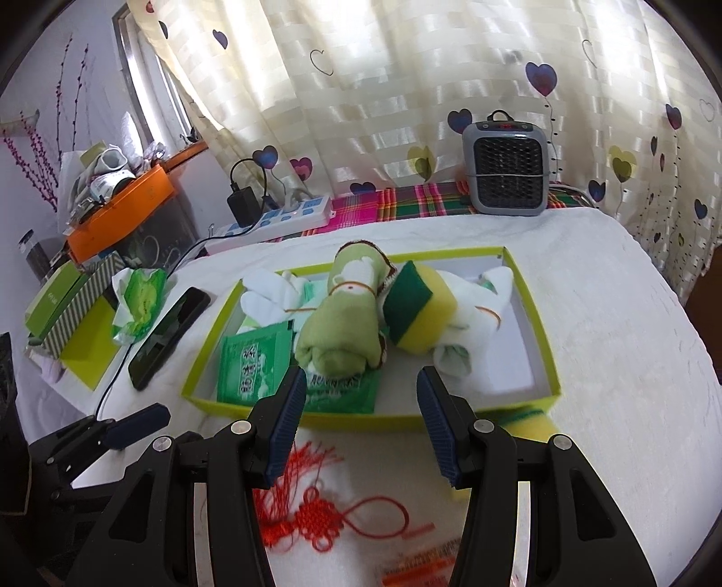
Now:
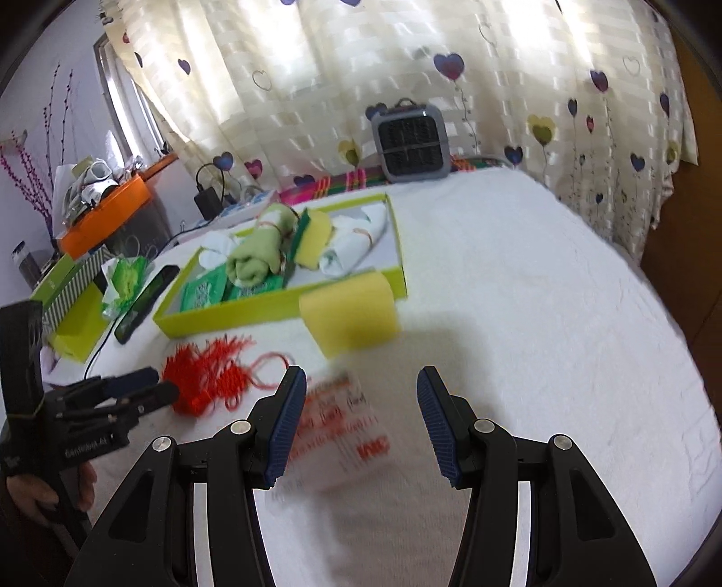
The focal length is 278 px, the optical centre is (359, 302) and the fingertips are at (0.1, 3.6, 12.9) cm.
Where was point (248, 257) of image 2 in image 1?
[335, 347]
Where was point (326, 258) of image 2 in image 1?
[445, 348]
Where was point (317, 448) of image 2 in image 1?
out of view
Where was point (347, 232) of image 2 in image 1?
[469, 308]
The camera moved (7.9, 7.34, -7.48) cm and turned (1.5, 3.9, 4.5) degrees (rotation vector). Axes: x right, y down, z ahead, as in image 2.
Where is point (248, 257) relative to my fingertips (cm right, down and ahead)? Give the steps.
Same point in image 1: (335, 347)
Lens distortion: small
Corrected for the turn = (335, 347) rotated by (-1.5, -3.9, -4.5) degrees = (320, 357)
Disparity in y = 357 − 257 = 100 px
Pixels from centre = 357 − 302 = 55 px
Depth = (focal length × move down − pixels from centre × move ahead) / disparity = (278 × 7.34 − 55 × (-7.48)) / 100 = (2040.52 − (-411.4)) / 100 = 2451.92 / 100 = 24.5 cm
Right of the camera ≈ -10.4 cm
Down from the camera ≈ -4.3 cm
Offset = (right, down, depth) − fingertips = (-10.4, -4.3, 24.5) − (0.1, 3.6, 12.9) = (-10.5, -7.9, 11.6) cm
Is that point where the fingertips would close? no
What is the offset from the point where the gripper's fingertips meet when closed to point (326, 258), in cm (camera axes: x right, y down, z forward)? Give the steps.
Same point in image 1: (445, 348)
Lens distortion: small
Corrected for the turn = (445, 348) rotated by (-1.5, -3.9, -4.5) degrees = (429, 348)
Disparity in x = 429 − 326 = 103 px
Pixels from centre = 429 − 359 = 70 px
Depth = (focal length × move right − pixels from centre × move ahead) / disparity = (278 × 7.9 − 70 × (-7.48)) / 103 = (2196.2 − (-523.6)) / 103 = 2719.8 / 103 = 26.4 cm
Right of the camera = (x − centre x) × depth / focal length = (326 − 359) × 26.4 / 278 = -3.1 cm
Down from the camera = (y − centre y) × depth / focal length = (258 − 302) × 26.4 / 278 = -4.2 cm
Offset = (right, down, depth) − fingertips = (-3.1, -4.2, 26.4) − (0.1, 3.6, 12.9) = (-3.2, -7.8, 13.5) cm
Is that point where the fingertips would close? no
